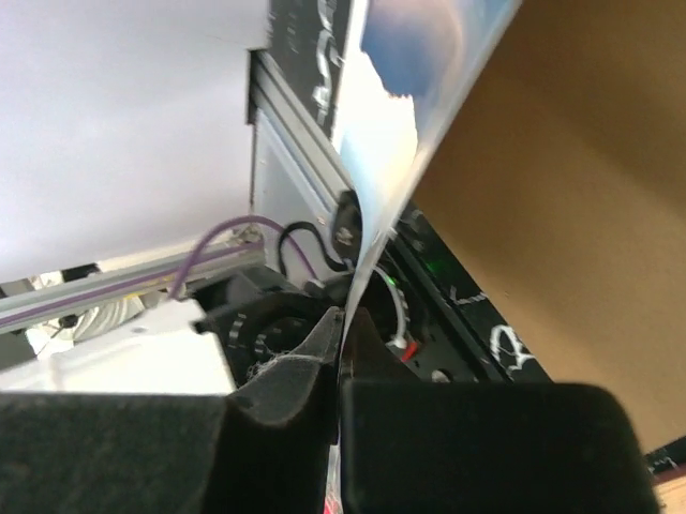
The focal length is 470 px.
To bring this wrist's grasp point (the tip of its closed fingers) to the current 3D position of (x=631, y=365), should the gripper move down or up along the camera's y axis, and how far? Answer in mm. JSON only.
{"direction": "down", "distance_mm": 29}

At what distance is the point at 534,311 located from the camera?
0.238 meters

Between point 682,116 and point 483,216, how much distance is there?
110mm

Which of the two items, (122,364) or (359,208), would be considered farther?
(359,208)

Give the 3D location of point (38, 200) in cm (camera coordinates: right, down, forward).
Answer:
(-32.4, -6.0, 51.0)

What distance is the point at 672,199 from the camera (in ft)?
0.539

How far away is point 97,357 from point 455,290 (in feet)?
0.707

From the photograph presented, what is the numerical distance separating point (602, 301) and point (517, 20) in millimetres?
131

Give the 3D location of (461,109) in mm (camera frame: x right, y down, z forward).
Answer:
(64, -79, 248)

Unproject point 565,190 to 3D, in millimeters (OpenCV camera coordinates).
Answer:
(100, -30, 204)

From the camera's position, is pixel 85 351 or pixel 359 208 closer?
pixel 85 351

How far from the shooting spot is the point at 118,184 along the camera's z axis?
54.2 centimetres

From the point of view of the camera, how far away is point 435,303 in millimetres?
323

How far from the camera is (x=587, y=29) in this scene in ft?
0.579

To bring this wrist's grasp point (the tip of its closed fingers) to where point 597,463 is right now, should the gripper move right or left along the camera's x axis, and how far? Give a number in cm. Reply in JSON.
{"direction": "right", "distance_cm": 1.6}

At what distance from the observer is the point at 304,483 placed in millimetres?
59

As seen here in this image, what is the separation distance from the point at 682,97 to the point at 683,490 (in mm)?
153

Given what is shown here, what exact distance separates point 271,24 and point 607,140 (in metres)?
0.366

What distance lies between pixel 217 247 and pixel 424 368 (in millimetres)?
411

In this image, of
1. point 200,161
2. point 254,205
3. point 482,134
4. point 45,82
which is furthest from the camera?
point 254,205

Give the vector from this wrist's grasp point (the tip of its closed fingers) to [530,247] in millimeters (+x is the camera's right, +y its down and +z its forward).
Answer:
(94, -24, 81)

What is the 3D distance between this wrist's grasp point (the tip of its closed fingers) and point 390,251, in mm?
208

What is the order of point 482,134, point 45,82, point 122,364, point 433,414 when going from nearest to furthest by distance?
point 433,414 < point 482,134 < point 122,364 < point 45,82

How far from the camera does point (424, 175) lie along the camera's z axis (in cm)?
29.1

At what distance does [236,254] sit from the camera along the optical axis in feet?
2.197

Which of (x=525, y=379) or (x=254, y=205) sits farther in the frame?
(x=254, y=205)

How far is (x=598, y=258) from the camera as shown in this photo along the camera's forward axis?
198mm
